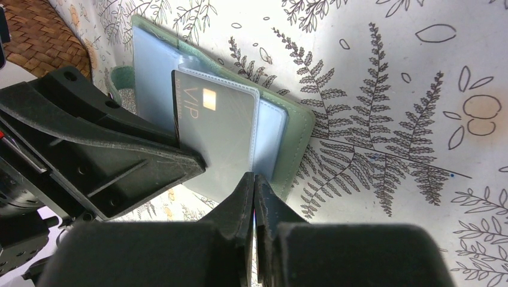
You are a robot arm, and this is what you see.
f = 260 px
How far left/right must the TCP travel to sit in line with the wallet located at (295,136)? [centimetres]
Answer:
Right: 2.0cm
How far forward of the tool tip is the dark card located at (214,107), along the tool axis? [centimetres]
Answer:
Approximately 2.4cm
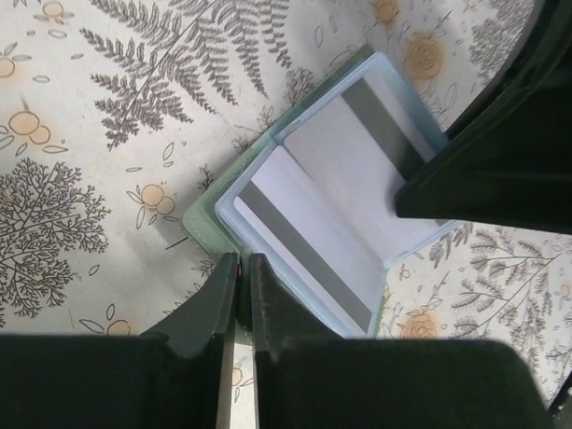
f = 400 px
How far left/right must the TCP travel to sit in line with the green cover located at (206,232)? [centimetres]
Answer:
Left: 1.5cm
How far forward of the tool tip is the green cover, along the tool axis? [centimetres]
Answer:
Approximately 1.3cm
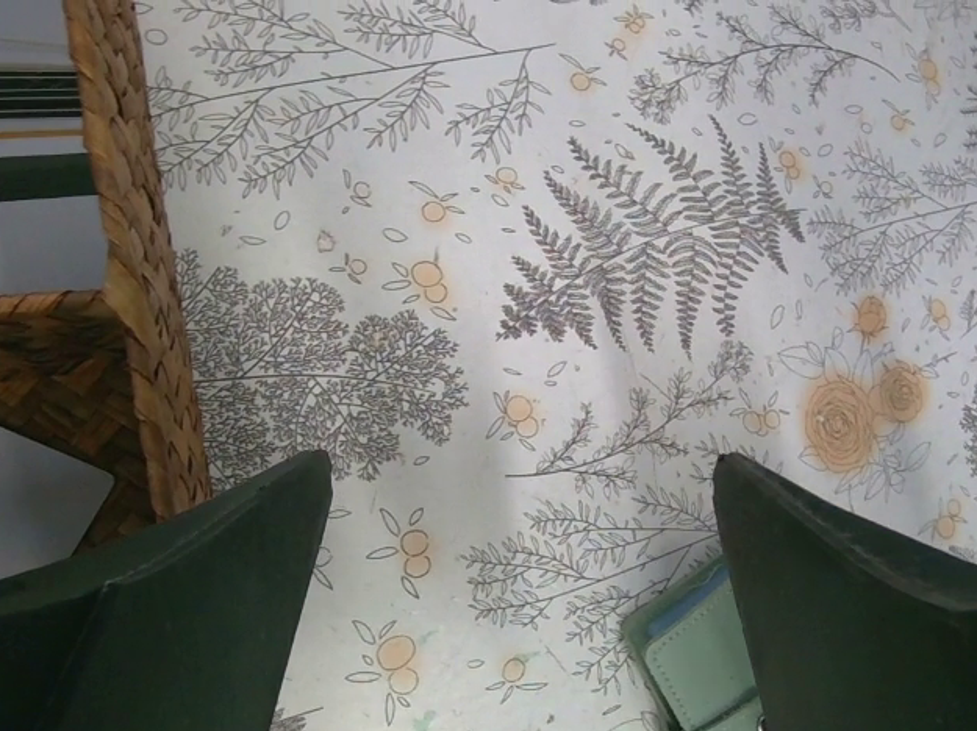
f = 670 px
How far left/right must the TCP travel to sit in line with the card holder located at (683,631)? [centimetres]
Answer:
Right: 5.7cm
How far forward of the tool tip is the card holder located at (683,631), along the tool axis? [centimetres]
Answer:
Approximately 0.5cm
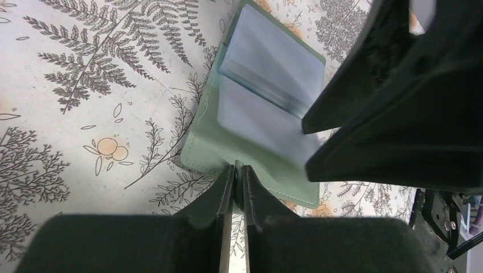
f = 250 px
How far left/right must the TCP travel to sit in line with the green cover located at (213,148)? [centimetres]
Answer:
Left: 1.7cm
How far forward of the tool tip is the green cover, along the tool axis? [centimetres]
Answer:
Approximately 1.8cm
